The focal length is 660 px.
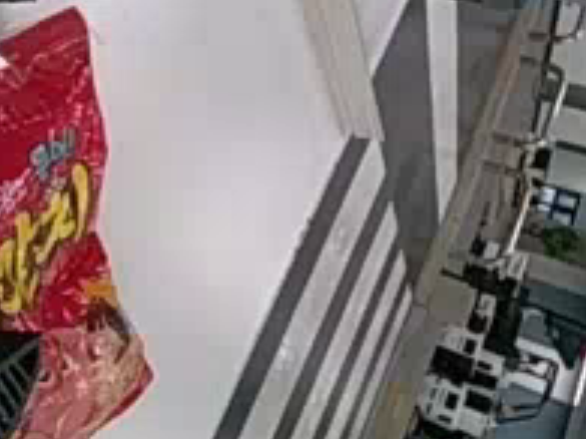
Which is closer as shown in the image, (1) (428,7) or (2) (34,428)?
(2) (34,428)

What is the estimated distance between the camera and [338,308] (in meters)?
4.035

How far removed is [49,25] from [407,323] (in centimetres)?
666.5

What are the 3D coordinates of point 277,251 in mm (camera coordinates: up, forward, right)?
(-31, 681, -16)

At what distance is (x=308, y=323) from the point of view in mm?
3600

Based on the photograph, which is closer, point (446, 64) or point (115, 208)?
point (115, 208)

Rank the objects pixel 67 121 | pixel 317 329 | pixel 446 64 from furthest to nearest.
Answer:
pixel 446 64 > pixel 317 329 > pixel 67 121

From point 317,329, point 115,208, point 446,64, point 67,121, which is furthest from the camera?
point 446,64

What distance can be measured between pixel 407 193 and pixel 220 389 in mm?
4344

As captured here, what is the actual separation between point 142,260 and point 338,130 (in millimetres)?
344

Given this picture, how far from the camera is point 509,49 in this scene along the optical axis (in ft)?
23.552

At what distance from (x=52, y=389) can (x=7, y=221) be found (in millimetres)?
91

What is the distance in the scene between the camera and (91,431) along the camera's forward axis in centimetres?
34.8

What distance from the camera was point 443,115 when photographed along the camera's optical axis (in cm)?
526.1

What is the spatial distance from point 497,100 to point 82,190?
287.14 inches

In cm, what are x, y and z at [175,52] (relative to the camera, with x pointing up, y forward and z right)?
(10.8, 41.1, -7.6)

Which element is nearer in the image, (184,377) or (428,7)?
(184,377)

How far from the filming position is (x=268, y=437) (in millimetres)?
3578

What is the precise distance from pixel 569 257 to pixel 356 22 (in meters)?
15.714

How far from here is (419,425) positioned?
9.860m

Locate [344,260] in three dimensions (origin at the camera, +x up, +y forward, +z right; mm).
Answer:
(-228, 3841, 292)

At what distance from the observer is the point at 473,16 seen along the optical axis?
16.900ft

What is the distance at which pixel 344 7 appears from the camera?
1.797 feet
